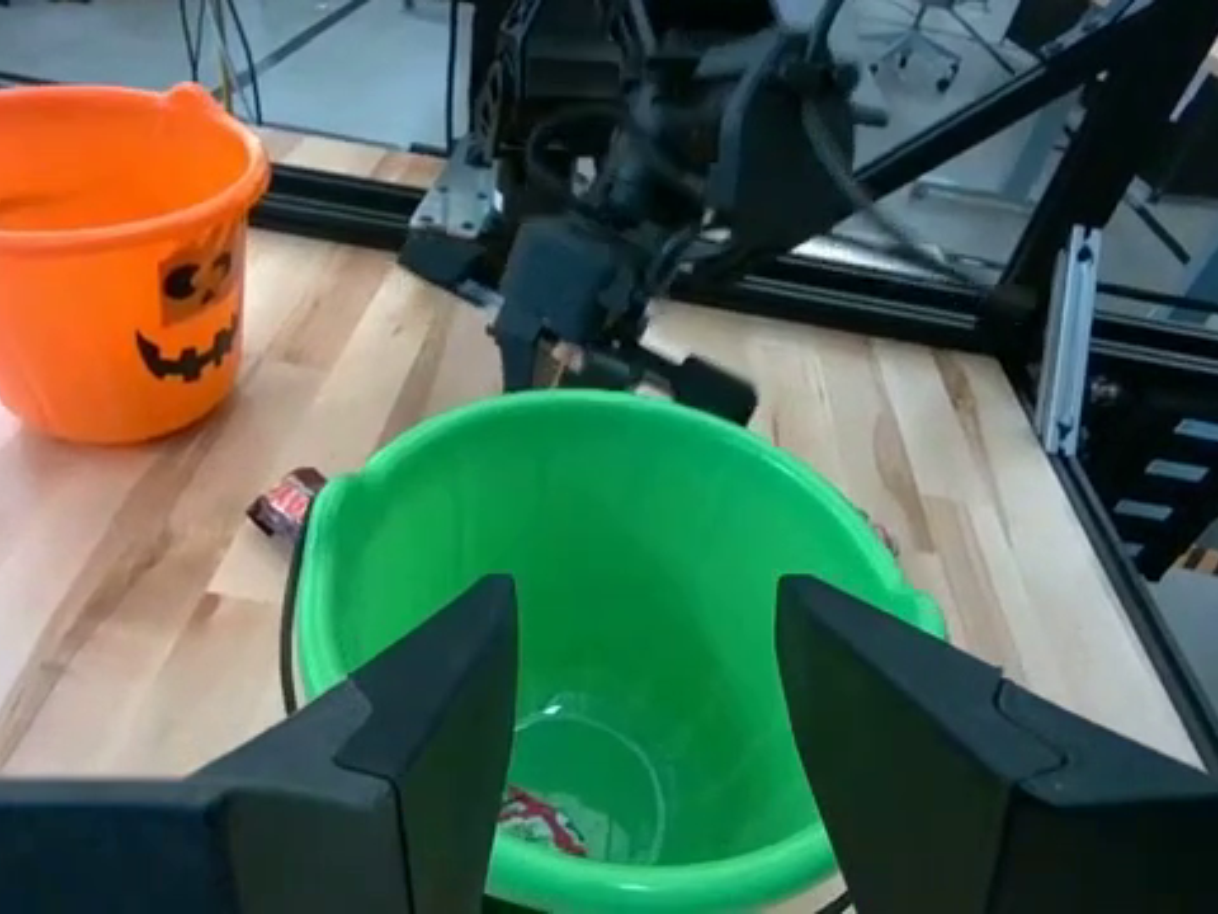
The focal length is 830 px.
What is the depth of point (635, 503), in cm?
30.1
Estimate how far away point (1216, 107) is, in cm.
306.0
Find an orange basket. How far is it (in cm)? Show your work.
Location: (64, 194)
Endpoints: (48, 87), (53, 435)
Size in pixels = √((53 - 48)² + (435 - 87)²) = 348 px
Physical size ≈ 17.5 cm
Depth = focal length × physical size / size in pixels = 830 × 17.5 / 348 = 41.7 cm
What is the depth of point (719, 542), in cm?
29.2
